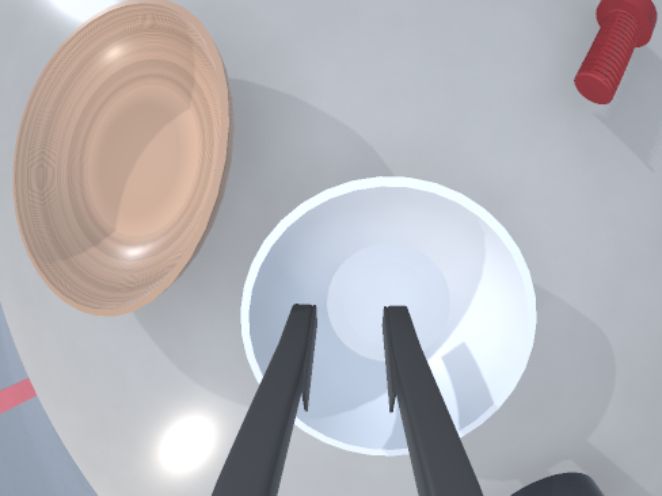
Q: Estimate depth: the bowl at 376,267.
A: The bowl at 376,267 sits about 0.141 m away.
Q: Of the bolt at 615,41 and point 63,232, is the latter farther from the camera?
A: Yep.
Q: Estimate depth: point 364,308.
A: About 0.144 m.
Q: How far is point 369,144 from me, looking through this camera?
A: Approximately 0.141 m.
Q: Please compare point 83,203 and point 513,107 and say which is nearer to the camera.
A: It's point 513,107.
Q: Roughly how far is the bowl at 376,267 from the bolt at 615,41 in the actual scene?
A: About 0.147 m apart.
Q: How far off is point 151,107 from whoever took this picture?
A: About 0.152 m from the camera.
